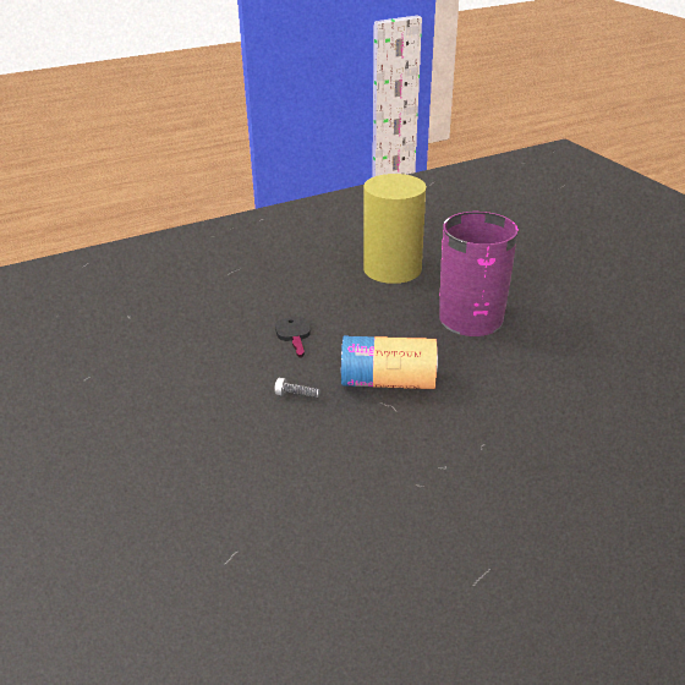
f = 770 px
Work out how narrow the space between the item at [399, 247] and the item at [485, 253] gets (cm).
4.4 cm
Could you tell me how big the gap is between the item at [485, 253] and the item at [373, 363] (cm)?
4.6 cm
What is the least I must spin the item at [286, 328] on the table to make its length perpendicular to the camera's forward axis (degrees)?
78 deg
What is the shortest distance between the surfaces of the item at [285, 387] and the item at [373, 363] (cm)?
1.5 cm
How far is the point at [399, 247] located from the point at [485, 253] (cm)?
10.0 cm
